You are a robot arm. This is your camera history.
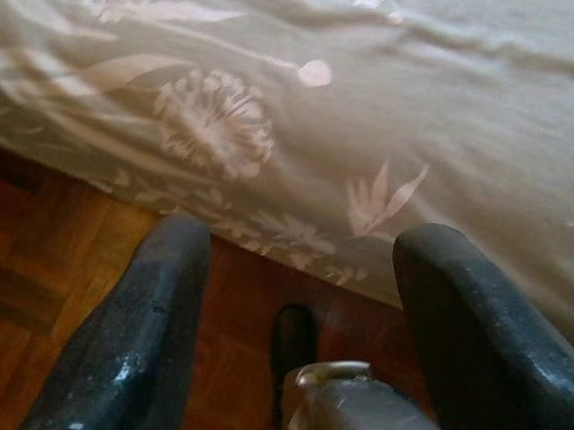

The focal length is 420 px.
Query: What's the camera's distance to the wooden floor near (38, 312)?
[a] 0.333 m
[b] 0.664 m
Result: b
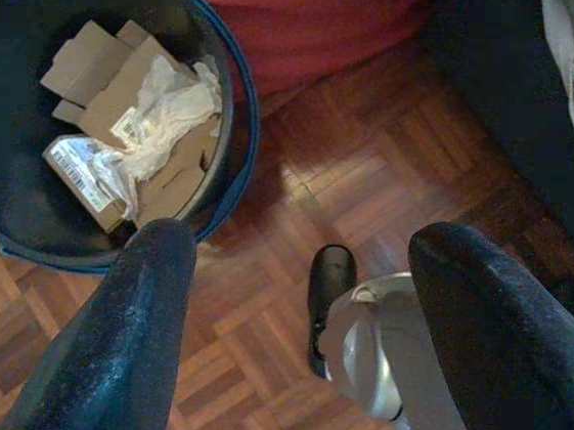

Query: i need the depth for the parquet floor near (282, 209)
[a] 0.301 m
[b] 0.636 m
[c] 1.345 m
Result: b
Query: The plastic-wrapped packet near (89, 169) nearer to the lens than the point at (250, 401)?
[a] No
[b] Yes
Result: b
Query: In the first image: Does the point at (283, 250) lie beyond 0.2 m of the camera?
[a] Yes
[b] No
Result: a
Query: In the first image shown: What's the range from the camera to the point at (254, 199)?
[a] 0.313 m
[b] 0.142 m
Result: a
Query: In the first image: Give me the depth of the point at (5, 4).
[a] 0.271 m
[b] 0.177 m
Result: a
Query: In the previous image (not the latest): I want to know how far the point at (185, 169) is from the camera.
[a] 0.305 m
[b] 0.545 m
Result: a
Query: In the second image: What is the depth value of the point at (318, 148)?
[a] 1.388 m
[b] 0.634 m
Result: b
